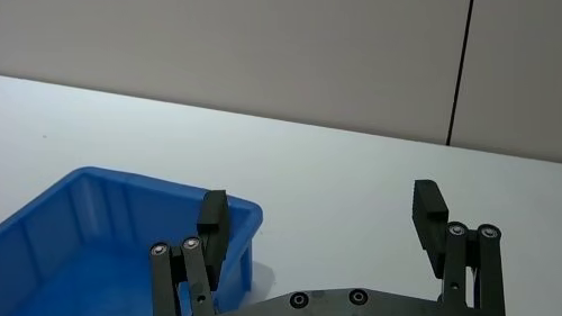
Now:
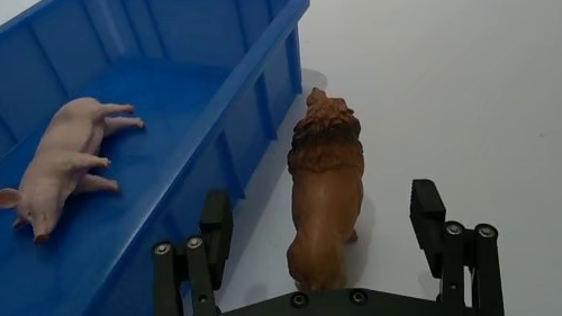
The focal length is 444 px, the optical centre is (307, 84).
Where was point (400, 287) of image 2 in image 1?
out of view
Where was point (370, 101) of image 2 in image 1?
hidden
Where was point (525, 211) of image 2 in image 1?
out of view
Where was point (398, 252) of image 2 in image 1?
out of view
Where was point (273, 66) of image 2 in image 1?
[228, 279]
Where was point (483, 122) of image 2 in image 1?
out of view
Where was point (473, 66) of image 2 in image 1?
[400, 268]
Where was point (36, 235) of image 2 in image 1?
out of view
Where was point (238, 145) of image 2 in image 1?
out of view
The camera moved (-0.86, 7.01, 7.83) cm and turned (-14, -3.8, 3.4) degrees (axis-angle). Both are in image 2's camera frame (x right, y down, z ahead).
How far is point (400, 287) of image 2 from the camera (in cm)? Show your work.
Same point in image 1: out of view, so can't triangulate
Depth by eye: about 20.2 cm
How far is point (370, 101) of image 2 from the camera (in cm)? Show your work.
Same point in image 1: hidden, so can't triangulate
Depth by eye: about 30.4 cm
